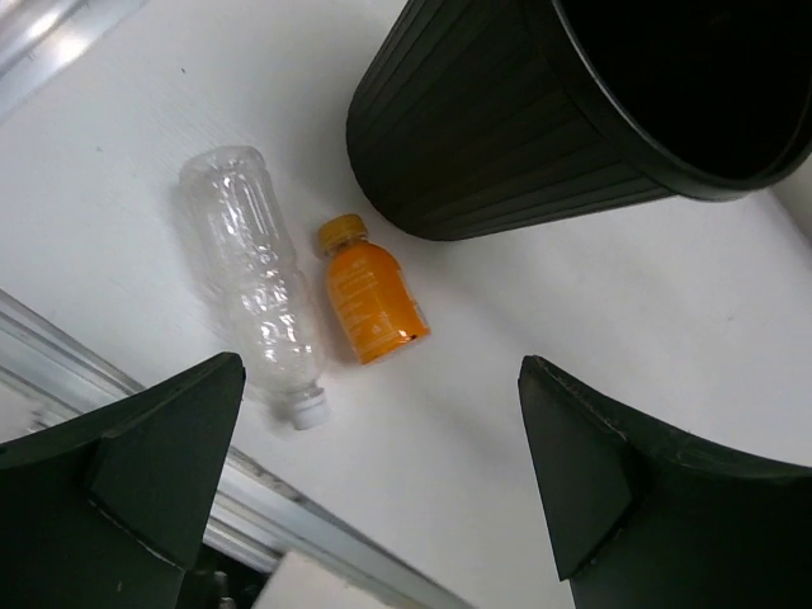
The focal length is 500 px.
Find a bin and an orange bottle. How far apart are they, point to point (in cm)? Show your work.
Bin: at (508, 141), depth ≈ 26.5 cm
Orange bottle: at (371, 293), depth ≈ 37.7 cm
Gap in the image plane ≈ 11.1 cm
Depth gap = 37.7 − 26.5 = 11.2 cm
Total distance = √(gap in the image plane² + depth gap²) = √(11.1² + 11.2²) = 15.8 cm
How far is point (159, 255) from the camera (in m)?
0.37
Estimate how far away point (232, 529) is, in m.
0.38
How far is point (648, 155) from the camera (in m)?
0.21
